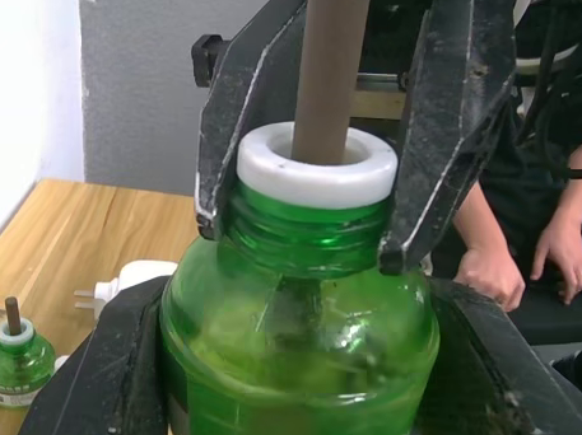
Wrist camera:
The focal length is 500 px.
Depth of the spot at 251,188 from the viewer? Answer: 7 cm
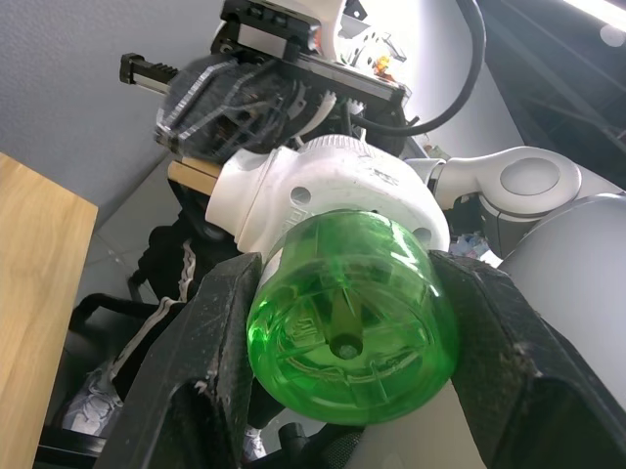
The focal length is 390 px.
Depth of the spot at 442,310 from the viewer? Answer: 8 cm
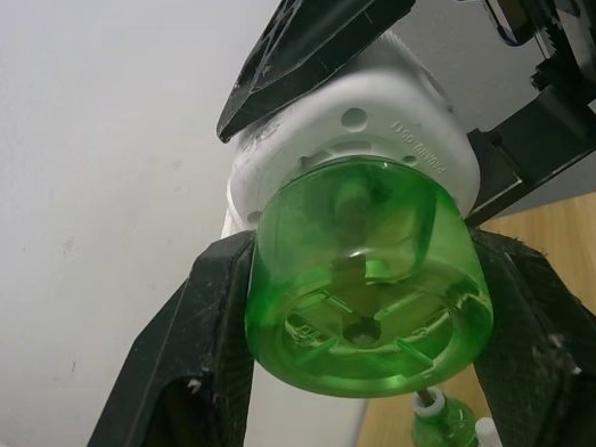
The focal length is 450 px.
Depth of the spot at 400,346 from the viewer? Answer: 8 cm
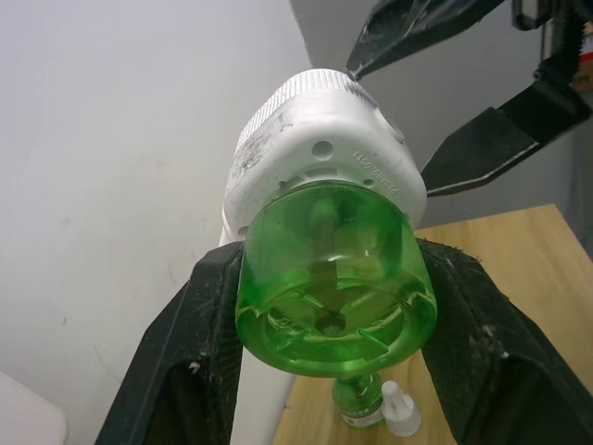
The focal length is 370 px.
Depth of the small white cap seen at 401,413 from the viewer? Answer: 27 cm
